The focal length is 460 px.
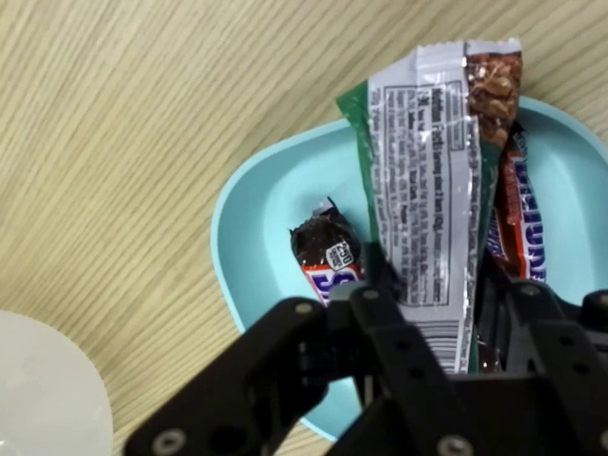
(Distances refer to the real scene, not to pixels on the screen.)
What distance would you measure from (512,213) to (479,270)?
0.039 meters

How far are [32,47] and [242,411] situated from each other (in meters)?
0.239

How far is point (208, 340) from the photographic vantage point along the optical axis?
302 millimetres

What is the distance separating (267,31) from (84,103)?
11.1cm

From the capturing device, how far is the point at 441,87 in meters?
0.127

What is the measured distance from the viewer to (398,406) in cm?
7.8

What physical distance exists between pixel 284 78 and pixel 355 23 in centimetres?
4.0

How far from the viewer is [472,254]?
139 millimetres

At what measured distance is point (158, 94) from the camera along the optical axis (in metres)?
0.235

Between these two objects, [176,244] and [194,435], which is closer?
[194,435]

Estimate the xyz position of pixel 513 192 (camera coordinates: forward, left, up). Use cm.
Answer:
(16.7, -7.8, 1.3)

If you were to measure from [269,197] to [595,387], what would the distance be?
17.9 centimetres

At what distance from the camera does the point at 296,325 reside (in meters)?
0.114

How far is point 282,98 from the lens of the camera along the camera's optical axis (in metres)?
0.216

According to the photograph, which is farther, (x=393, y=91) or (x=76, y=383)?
(x=76, y=383)

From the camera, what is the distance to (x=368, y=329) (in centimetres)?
10.3

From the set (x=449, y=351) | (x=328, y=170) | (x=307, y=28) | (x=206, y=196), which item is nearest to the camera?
(x=449, y=351)

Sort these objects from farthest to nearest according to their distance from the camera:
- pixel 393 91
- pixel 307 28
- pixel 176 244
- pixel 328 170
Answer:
1. pixel 176 244
2. pixel 328 170
3. pixel 307 28
4. pixel 393 91

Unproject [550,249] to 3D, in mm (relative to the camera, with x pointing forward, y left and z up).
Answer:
(205, -114, -10)

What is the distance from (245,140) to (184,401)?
16.1 centimetres

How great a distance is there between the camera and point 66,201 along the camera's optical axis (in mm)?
287

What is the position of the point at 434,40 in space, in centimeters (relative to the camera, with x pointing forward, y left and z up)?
(18.4, -5.3, 7.7)

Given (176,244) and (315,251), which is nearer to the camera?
(315,251)
